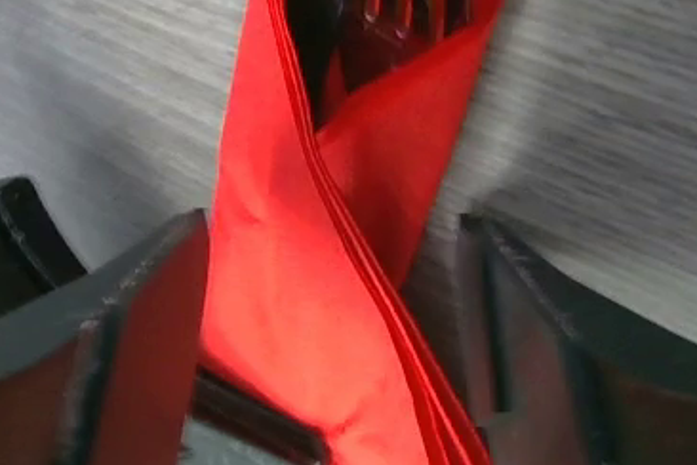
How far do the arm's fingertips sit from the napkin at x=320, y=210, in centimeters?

0.6

